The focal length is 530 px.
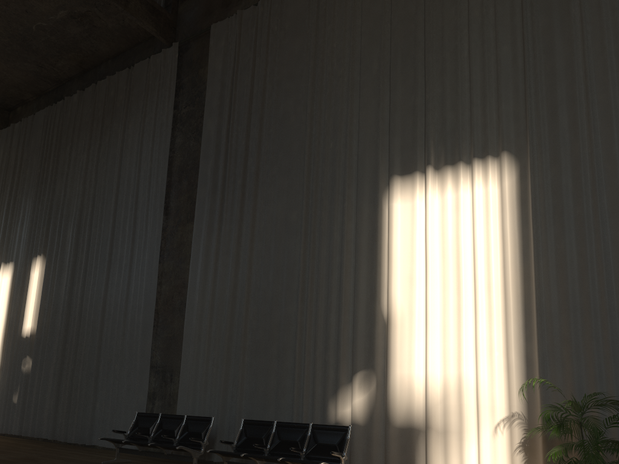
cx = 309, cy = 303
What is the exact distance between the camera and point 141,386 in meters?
10.2

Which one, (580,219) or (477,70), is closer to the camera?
(580,219)

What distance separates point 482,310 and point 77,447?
8575 mm

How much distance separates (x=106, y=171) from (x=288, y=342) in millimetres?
6798

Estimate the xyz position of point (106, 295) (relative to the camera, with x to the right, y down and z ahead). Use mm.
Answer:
(-4338, -172, 11363)

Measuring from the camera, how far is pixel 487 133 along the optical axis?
716cm

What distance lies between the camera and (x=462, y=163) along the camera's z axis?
7299mm

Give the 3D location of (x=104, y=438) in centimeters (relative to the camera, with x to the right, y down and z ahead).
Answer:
(-324, 213, 839)

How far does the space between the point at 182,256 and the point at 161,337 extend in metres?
1.64

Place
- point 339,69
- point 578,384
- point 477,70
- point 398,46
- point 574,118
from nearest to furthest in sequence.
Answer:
point 578,384 < point 574,118 < point 477,70 < point 398,46 < point 339,69

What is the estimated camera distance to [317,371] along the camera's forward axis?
8.02 metres

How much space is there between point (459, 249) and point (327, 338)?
2.32m

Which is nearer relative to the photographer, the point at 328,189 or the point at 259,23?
the point at 328,189

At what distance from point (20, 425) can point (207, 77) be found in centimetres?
890

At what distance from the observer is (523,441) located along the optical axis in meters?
6.27

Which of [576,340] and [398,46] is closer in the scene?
[576,340]

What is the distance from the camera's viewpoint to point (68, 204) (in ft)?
42.2

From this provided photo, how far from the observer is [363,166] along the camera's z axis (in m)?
8.20

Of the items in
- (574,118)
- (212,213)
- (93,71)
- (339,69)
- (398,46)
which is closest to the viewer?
(574,118)

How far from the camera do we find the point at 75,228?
12392 mm

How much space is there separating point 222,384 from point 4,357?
7.59m

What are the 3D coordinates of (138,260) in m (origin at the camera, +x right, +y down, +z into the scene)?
(-3.54, -0.90, 10.97)

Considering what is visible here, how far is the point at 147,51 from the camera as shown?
1242 cm
